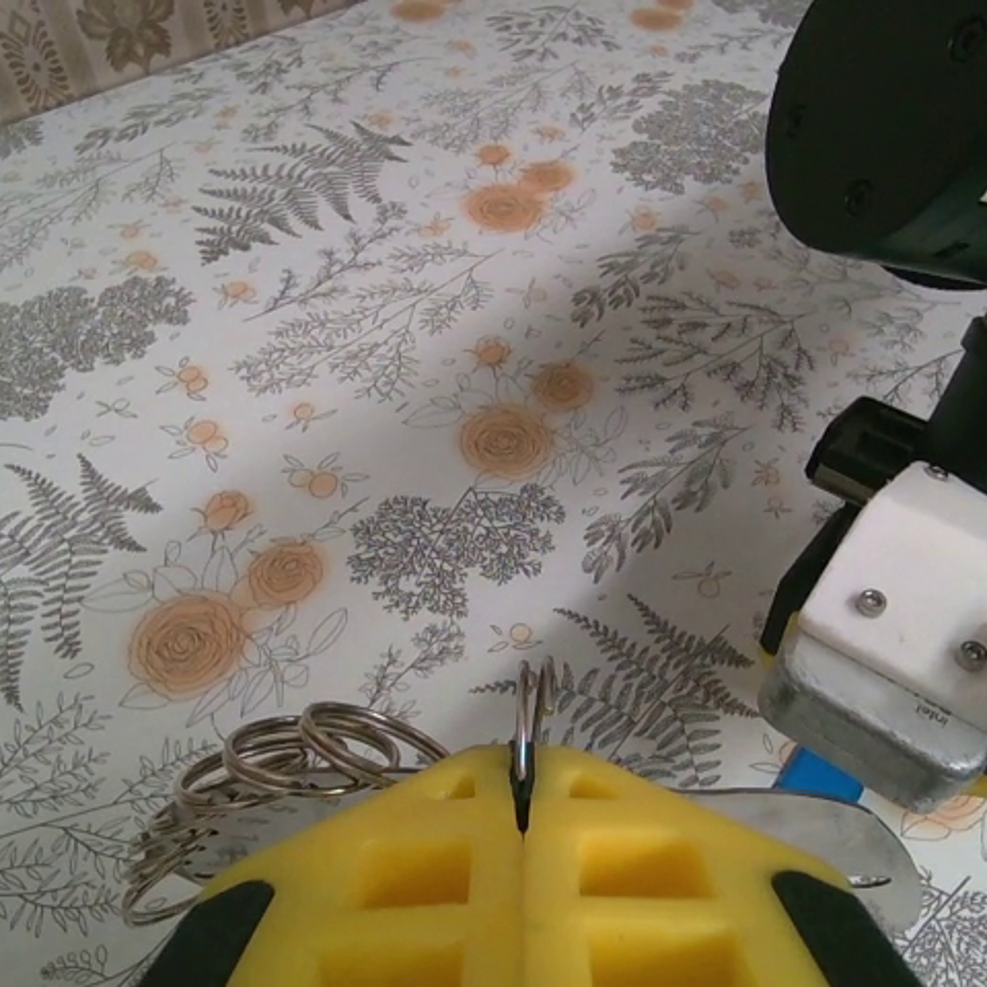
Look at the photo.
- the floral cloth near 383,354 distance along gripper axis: 29.3 cm
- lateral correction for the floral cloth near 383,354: left
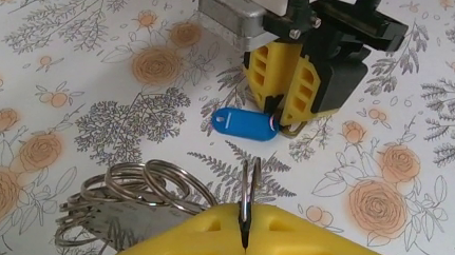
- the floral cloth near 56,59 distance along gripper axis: 23.3 cm
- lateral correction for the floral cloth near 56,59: left
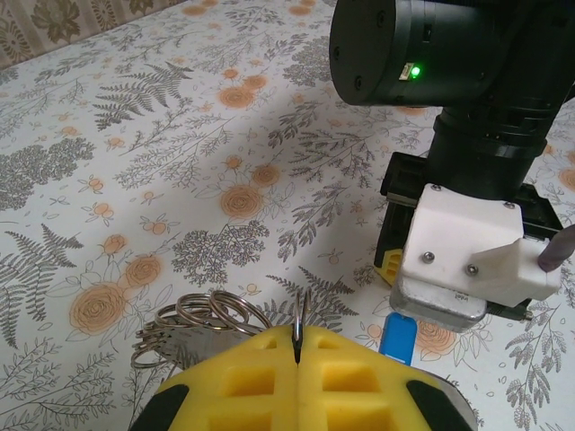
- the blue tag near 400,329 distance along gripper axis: 12.7 cm
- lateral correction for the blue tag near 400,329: right
